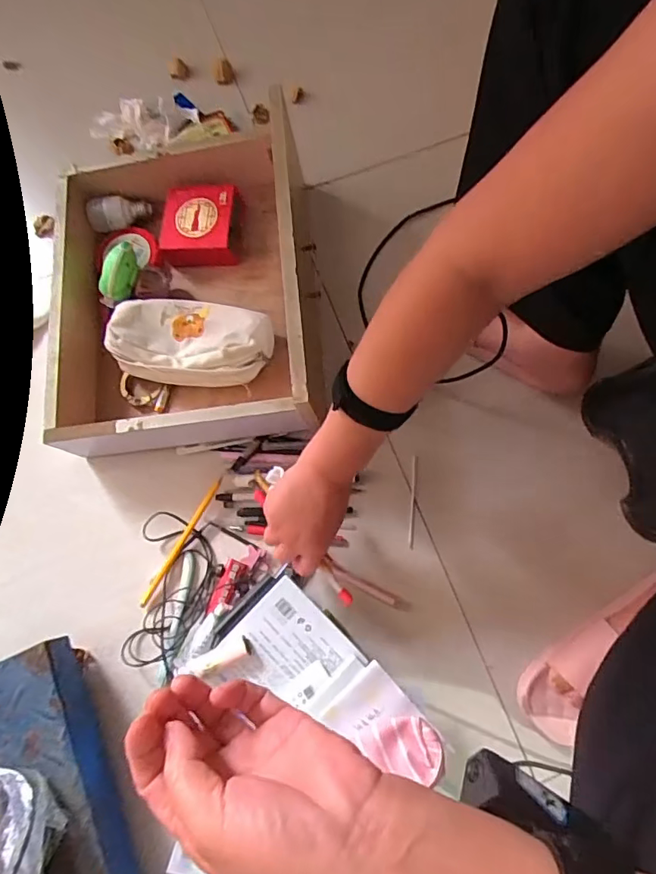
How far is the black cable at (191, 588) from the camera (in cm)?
57.8
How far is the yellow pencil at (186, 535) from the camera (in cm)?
59.5
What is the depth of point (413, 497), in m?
0.612
